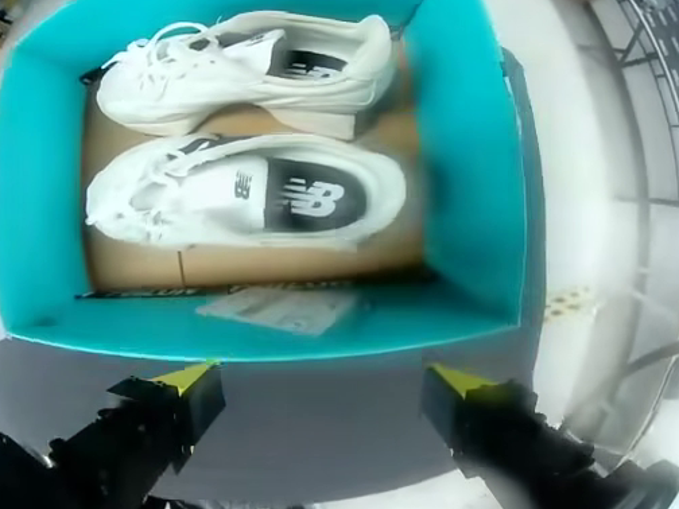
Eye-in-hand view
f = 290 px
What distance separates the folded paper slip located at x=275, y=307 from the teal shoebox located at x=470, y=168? 174 mm
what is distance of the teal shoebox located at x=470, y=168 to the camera 187 mm
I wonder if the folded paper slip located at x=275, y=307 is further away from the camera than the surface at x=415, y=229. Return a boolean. false
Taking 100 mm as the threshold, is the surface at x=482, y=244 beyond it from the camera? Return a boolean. true
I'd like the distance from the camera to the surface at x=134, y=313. 186 mm
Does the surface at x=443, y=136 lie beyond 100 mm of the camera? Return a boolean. true
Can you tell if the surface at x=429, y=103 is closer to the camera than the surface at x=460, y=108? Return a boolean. false
